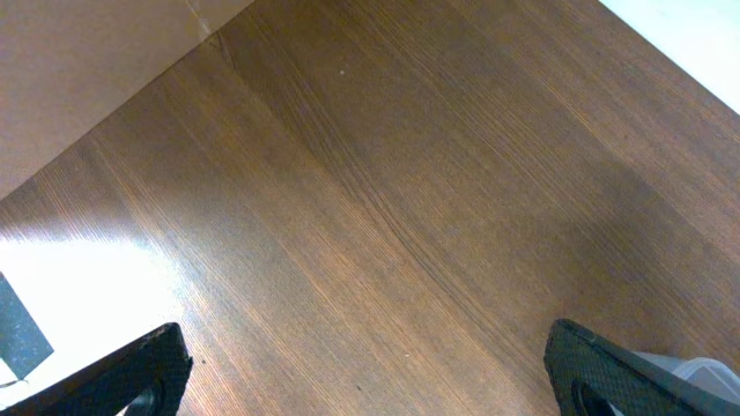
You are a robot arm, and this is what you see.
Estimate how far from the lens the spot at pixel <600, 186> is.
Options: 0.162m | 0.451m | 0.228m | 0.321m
0.451m
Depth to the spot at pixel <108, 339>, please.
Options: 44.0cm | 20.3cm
44.0cm
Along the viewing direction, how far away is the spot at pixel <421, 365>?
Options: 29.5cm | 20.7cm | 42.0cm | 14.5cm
42.0cm
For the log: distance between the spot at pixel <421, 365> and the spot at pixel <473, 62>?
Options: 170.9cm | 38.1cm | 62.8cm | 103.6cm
38.1cm
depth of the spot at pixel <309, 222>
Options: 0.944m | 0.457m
0.457m
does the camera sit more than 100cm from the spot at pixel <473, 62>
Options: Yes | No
No
